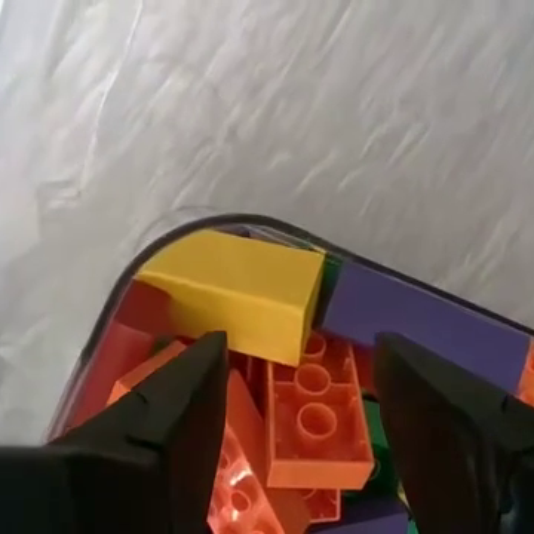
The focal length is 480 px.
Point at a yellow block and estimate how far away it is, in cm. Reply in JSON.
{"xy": [239, 282], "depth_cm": 15.8}
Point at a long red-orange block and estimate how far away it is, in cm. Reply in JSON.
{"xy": [318, 432], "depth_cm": 15.6}
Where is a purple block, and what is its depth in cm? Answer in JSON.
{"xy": [377, 303], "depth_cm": 16.7}
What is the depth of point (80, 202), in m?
0.20
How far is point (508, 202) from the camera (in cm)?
23.8
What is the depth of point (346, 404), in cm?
16.2
